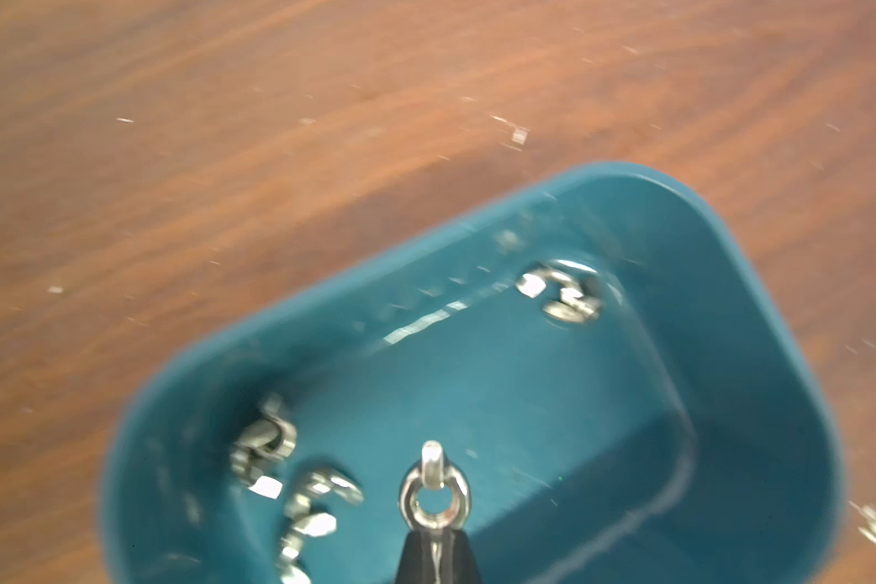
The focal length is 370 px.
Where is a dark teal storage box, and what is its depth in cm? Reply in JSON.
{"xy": [637, 435], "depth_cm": 19.6}
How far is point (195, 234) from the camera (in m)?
0.197
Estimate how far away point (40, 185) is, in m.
0.193
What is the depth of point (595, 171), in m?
0.143
